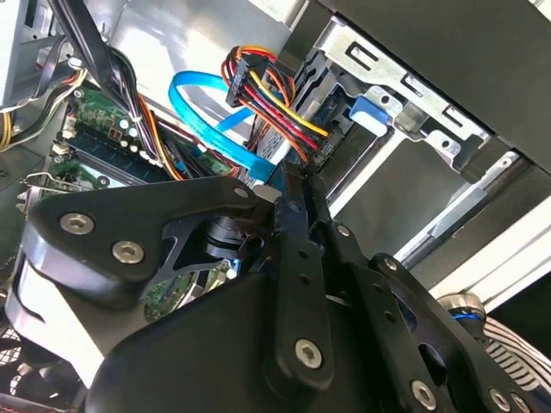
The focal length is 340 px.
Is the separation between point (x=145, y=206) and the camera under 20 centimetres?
yes

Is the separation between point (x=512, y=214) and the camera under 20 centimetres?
yes

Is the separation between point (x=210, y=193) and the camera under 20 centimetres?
yes

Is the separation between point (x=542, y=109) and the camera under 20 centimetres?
yes

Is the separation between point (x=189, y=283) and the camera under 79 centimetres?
yes

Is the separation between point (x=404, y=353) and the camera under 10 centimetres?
yes

